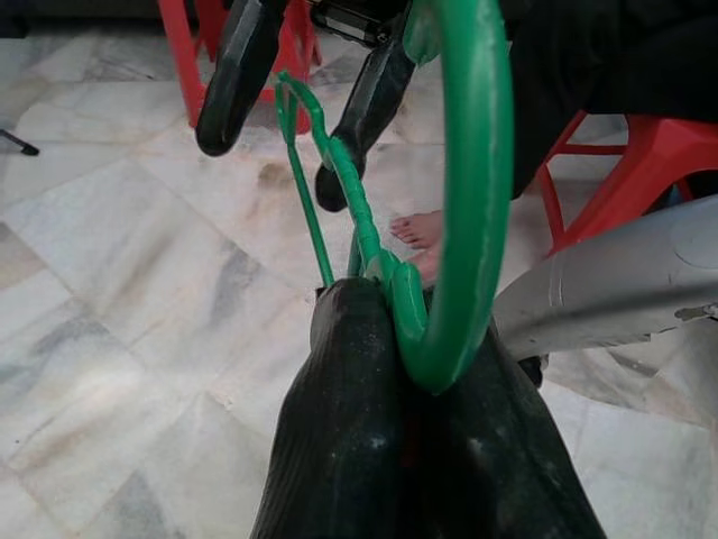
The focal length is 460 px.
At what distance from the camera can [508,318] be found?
0.456 m

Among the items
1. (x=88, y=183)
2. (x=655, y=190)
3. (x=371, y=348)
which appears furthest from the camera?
(x=88, y=183)

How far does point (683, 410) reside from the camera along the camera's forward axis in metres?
0.865

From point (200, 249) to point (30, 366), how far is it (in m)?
0.390

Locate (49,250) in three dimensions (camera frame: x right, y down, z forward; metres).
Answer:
(-0.687, -0.039, 0.995)

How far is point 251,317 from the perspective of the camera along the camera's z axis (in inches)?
37.42

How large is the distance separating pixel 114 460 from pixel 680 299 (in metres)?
0.877

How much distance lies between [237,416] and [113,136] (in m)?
0.815

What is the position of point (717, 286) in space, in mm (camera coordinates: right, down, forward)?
(226, 12, 283)

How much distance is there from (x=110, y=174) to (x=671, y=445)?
1350 mm

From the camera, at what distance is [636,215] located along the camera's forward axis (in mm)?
735

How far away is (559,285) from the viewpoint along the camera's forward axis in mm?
389

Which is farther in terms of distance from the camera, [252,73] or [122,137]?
[122,137]

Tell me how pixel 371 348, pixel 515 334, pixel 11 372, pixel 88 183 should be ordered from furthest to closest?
pixel 88 183 → pixel 11 372 → pixel 515 334 → pixel 371 348

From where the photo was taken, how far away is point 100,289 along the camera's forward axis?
3.141 ft

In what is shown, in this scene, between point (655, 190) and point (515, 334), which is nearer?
point (515, 334)

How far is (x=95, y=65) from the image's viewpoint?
1.310m

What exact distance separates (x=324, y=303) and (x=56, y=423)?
967mm

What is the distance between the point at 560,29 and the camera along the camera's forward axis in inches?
23.42

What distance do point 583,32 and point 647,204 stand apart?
0.982ft

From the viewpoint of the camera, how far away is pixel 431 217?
3.360 ft

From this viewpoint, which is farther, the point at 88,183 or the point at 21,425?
the point at 88,183

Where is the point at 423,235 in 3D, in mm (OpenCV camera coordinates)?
(138, -74, 1002)
